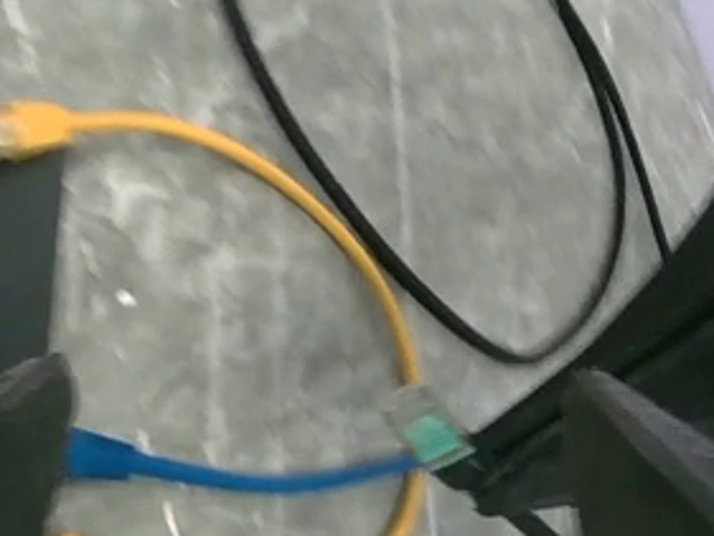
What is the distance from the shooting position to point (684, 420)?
21.6 centimetres

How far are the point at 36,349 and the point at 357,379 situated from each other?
149 mm

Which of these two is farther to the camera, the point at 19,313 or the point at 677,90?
the point at 677,90

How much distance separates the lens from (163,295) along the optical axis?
1.069 feet

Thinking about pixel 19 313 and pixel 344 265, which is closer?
pixel 19 313

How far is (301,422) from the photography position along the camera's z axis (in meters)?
0.353

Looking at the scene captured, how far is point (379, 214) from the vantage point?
420mm

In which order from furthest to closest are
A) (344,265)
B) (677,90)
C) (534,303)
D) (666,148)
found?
1. (677,90)
2. (666,148)
3. (534,303)
4. (344,265)

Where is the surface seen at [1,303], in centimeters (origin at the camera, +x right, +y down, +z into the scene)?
(-9.1, 0.9, 25.4)

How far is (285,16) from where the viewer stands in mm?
413

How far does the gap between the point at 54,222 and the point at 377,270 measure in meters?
0.156

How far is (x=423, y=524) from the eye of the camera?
1.260 ft

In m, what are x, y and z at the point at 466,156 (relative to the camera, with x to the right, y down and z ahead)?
(0.053, -0.054, 0.482)

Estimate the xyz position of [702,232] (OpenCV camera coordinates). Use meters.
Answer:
(0.075, -0.008, 0.216)

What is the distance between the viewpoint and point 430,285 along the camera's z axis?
0.431 meters

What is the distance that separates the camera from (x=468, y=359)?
17.18 inches

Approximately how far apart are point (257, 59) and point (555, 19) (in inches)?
10.72

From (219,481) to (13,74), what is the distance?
0.462ft

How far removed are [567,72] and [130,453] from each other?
40.1 cm

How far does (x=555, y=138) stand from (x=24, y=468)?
0.462m

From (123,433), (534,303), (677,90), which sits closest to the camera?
(123,433)

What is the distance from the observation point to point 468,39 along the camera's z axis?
517 mm
